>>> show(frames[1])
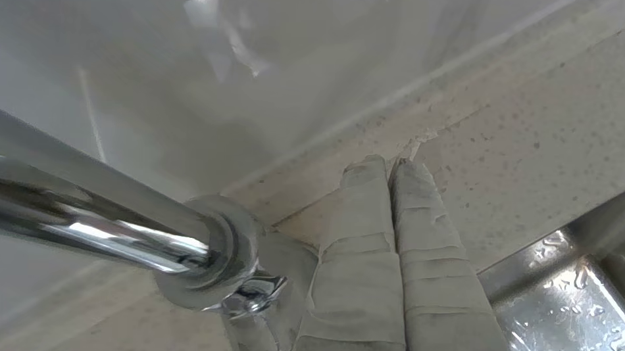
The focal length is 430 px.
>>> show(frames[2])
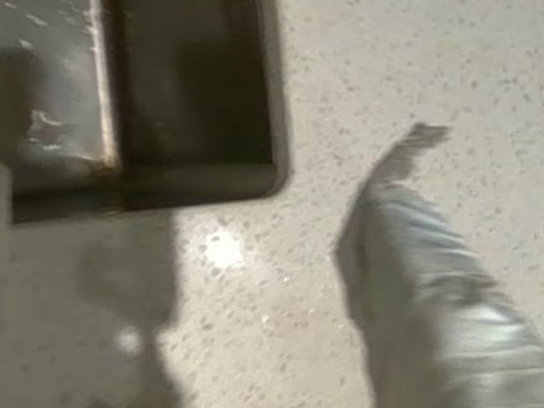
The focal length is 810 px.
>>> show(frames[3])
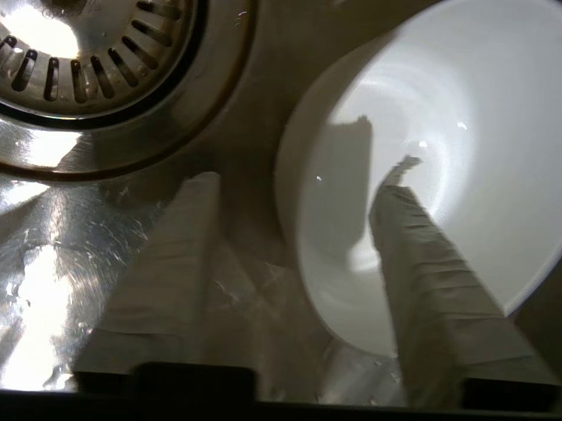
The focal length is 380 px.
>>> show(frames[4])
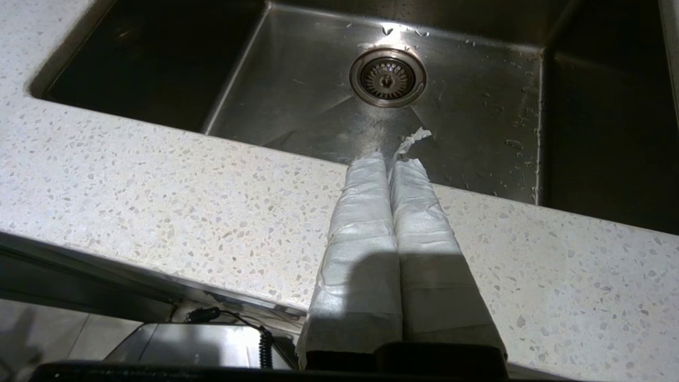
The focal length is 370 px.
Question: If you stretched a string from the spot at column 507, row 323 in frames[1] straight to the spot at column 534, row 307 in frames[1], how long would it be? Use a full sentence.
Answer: The spot at column 507, row 323 in frames[1] and the spot at column 534, row 307 in frames[1] sit about 0.032 meters from each other.

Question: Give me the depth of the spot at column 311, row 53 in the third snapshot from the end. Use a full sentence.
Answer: The estimated depth of the spot at column 311, row 53 in the third snapshot from the end from the camera is 0.404 meters.

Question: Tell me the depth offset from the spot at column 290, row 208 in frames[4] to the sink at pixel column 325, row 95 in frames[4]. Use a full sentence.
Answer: From the viewpoint, the sink at pixel column 325, row 95 in frames[4] is farther than the spot at column 290, row 208 in frames[4] by approximately 0.319 meters.

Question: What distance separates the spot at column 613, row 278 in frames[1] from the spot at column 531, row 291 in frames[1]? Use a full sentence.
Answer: The 3D distance between the spot at column 613, row 278 in frames[1] and the spot at column 531, row 291 in frames[1] comes to 0.076 meters.

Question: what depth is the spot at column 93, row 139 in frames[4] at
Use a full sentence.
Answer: The estimated depth of the spot at column 93, row 139 in frames[4] from the camera is 0.265 meters.

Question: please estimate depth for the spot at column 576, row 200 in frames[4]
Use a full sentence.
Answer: Relative to the camera, the spot at column 576, row 200 in frames[4] sits at a depth of 0.398 meters.

